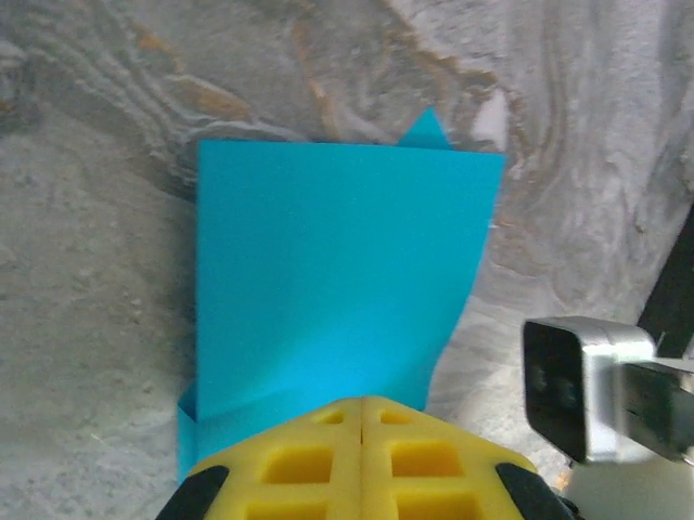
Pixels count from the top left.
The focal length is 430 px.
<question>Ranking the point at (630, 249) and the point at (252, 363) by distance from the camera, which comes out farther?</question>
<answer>the point at (630, 249)</answer>
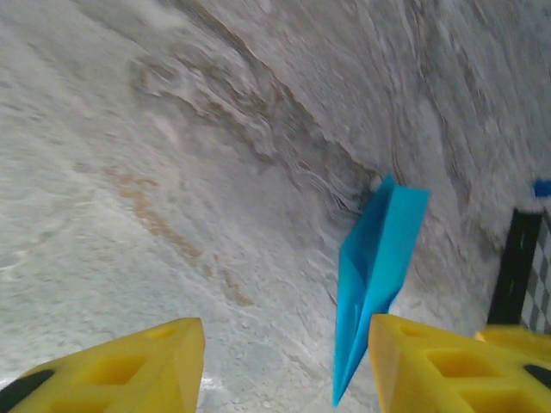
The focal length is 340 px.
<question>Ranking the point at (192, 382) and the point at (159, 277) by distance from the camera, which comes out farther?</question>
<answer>the point at (159, 277)</answer>
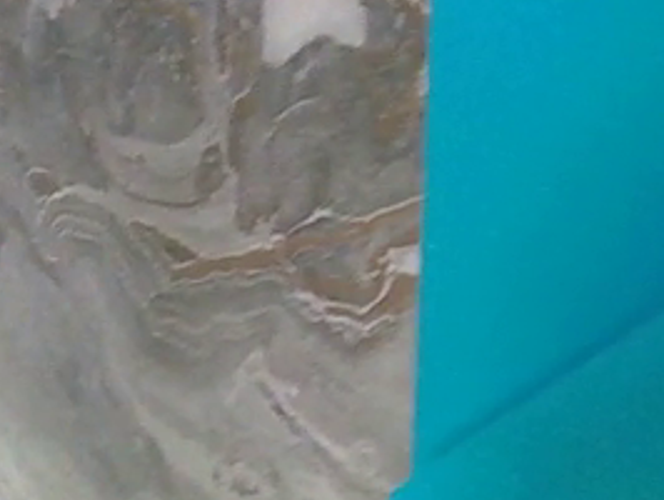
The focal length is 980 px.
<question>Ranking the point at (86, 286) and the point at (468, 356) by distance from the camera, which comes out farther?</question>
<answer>the point at (86, 286)</answer>
